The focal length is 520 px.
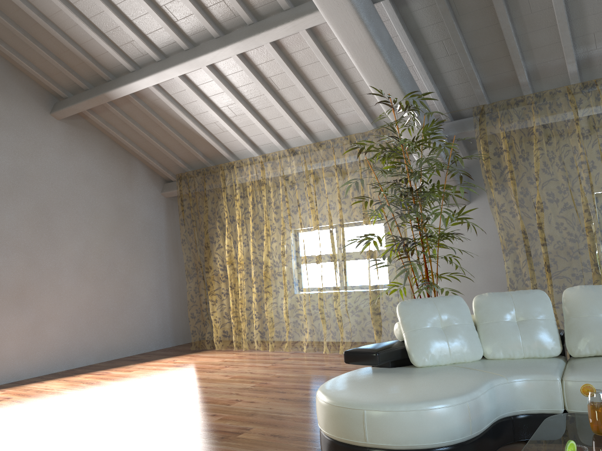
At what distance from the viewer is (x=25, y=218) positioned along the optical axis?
20.5 feet

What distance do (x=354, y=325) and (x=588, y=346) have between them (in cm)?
1113

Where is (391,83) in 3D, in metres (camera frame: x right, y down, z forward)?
(0.82, -1.28, 4.69)

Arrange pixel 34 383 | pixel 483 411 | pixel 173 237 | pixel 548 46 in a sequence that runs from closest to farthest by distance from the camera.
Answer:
1. pixel 483 411
2. pixel 548 46
3. pixel 34 383
4. pixel 173 237

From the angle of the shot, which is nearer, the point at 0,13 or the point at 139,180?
the point at 0,13

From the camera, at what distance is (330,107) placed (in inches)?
236

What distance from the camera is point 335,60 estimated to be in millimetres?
5347

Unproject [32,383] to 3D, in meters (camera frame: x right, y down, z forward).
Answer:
(-2.96, 1.74, 5.74)

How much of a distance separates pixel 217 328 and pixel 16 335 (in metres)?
19.6

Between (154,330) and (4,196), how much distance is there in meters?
2.81

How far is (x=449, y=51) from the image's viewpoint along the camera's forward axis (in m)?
5.00

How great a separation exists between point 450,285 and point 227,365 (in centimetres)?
282

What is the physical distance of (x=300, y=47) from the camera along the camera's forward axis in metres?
5.28

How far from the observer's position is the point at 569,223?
10.4 m

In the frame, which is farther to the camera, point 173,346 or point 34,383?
point 173,346

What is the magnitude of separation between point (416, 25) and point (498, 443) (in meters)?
3.63

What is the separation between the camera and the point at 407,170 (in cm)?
446

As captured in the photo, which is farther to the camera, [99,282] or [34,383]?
[99,282]

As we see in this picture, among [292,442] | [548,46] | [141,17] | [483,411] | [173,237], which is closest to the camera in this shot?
[483,411]

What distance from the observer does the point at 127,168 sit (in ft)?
25.0

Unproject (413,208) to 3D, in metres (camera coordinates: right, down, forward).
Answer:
(0.93, -0.14, 4.32)

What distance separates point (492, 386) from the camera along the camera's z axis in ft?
8.91

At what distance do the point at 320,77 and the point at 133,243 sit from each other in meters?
3.78
